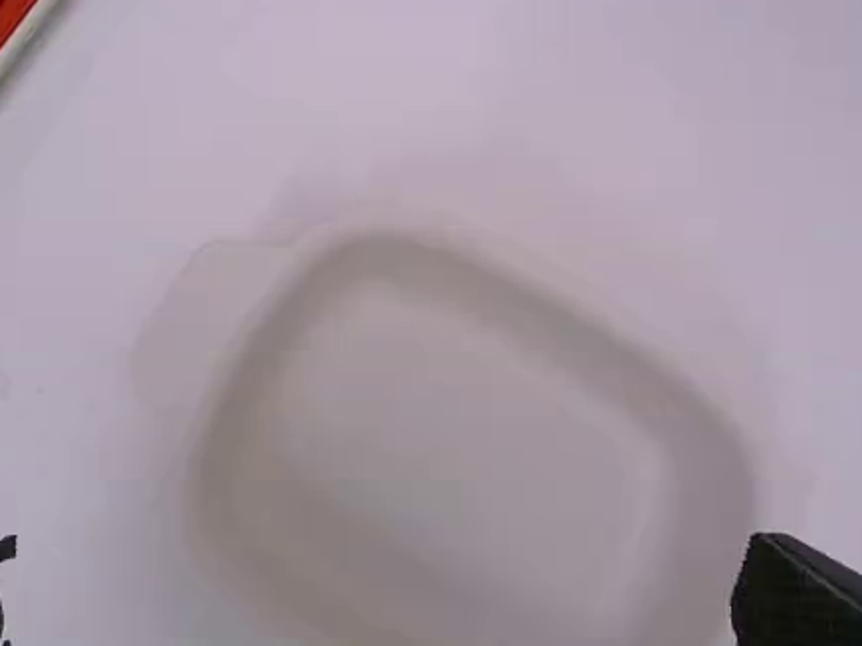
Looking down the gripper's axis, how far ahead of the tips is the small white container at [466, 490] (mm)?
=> 156 millimeters
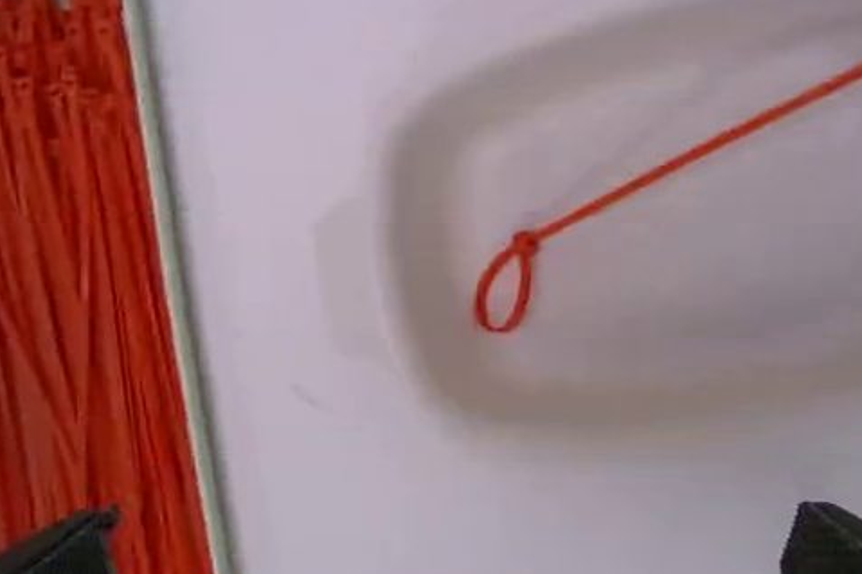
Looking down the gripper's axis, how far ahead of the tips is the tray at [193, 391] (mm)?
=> 206 millimeters
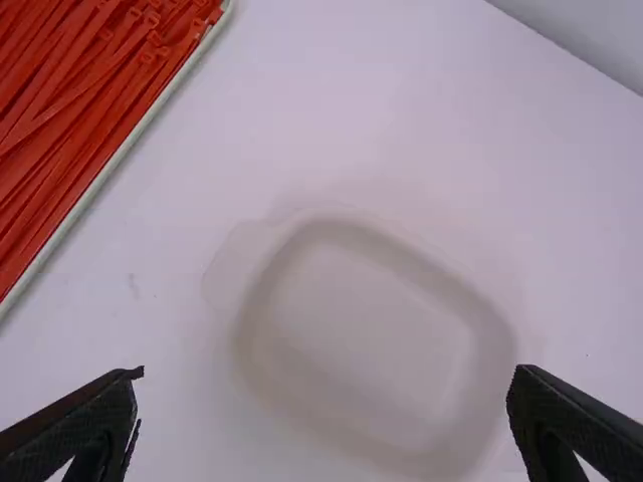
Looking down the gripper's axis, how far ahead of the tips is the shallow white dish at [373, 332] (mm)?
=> 161 millimeters
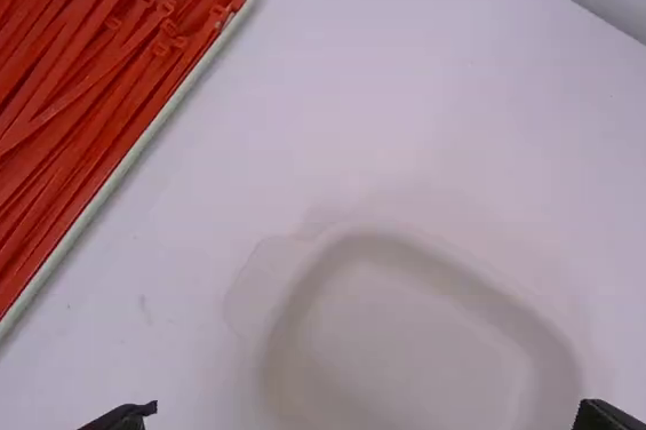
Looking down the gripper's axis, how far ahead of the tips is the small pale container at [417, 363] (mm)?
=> 160 millimeters
